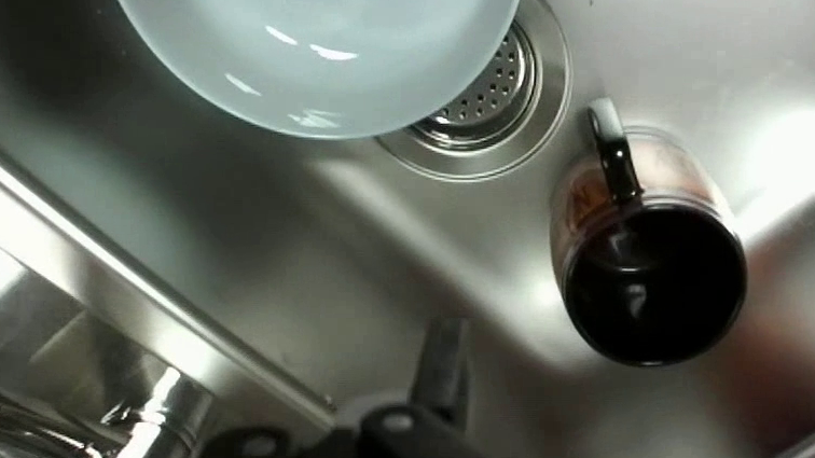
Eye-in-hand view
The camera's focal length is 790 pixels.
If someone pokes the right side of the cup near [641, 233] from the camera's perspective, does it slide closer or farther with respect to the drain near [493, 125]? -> closer
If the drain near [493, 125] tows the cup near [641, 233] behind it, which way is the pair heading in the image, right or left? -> left
